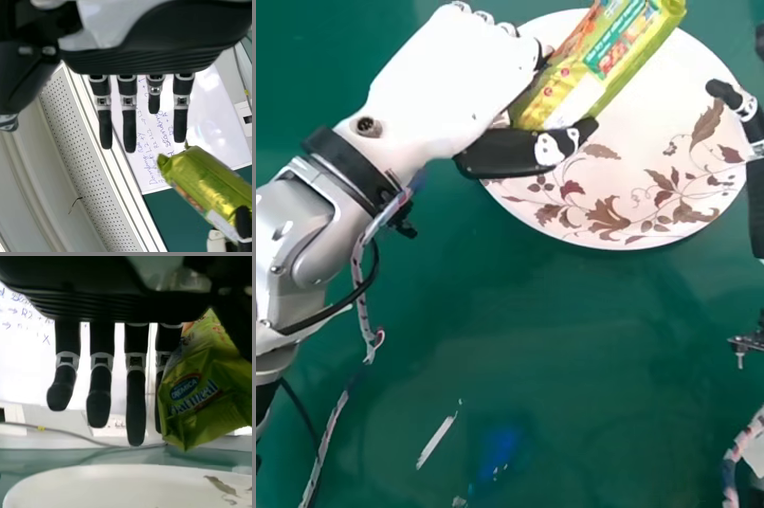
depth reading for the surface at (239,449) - 65.9 cm.
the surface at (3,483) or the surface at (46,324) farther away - The surface at (46,324).
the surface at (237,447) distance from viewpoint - 66.4 cm.
